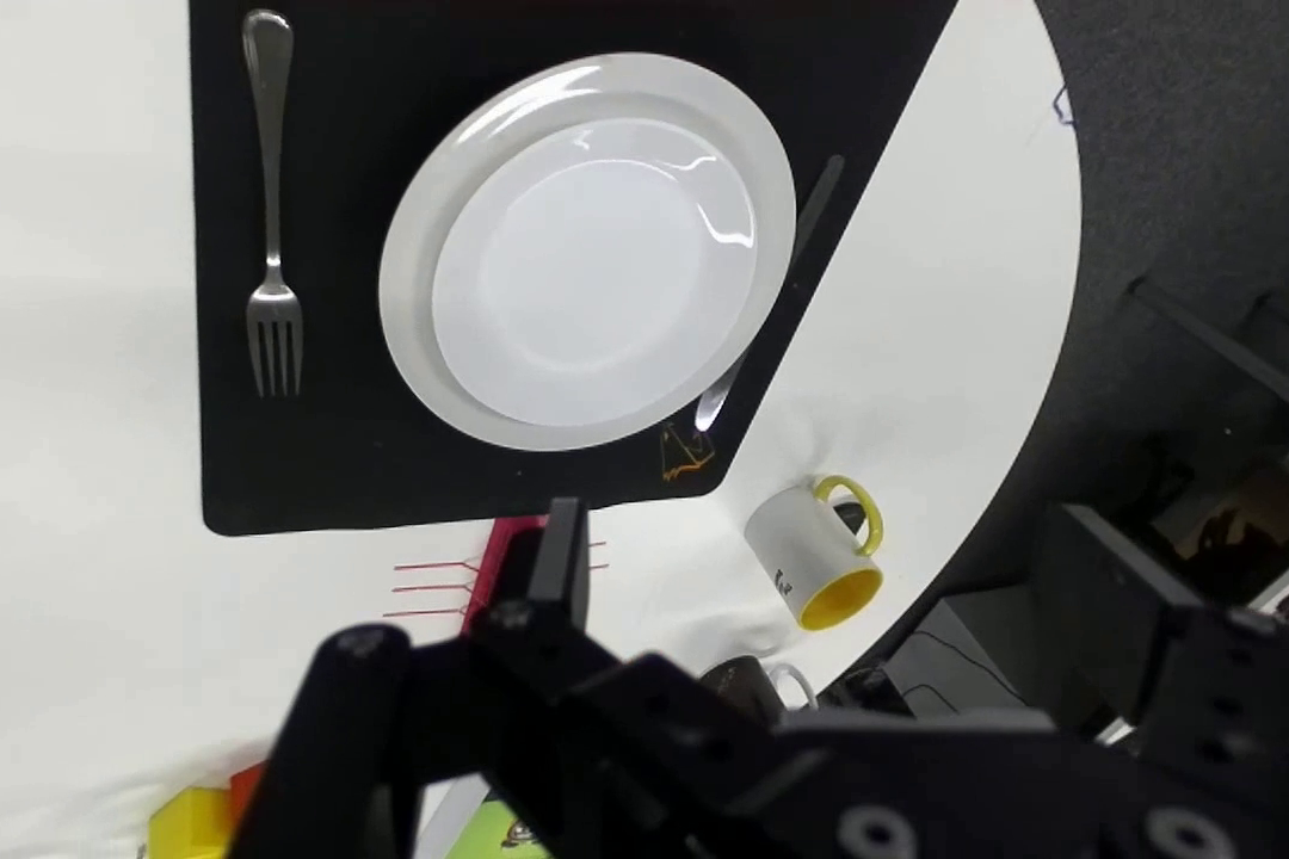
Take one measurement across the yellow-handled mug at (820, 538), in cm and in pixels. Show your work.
Real size ≈ 11.8 cm
Endpoints: (789, 487), (863, 607)
Apparent size = √((863 - 789)² + (607 - 487)²) = 141 px
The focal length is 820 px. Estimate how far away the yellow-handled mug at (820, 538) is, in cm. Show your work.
Depth = focal length × real size / apparent size = 820 × 11.8 / 141 = 68.6 cm
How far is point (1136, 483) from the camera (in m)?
2.951
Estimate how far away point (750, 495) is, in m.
0.694
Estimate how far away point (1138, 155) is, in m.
1.770
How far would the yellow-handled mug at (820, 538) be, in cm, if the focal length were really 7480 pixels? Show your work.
Depth = focal length × real size / apparent size = 7480 × 11.8 / 141 = 626.0 cm
